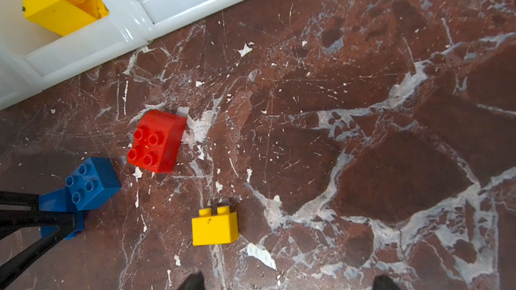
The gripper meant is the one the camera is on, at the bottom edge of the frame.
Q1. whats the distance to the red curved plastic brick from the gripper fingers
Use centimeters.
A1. around 16.8 centimeters

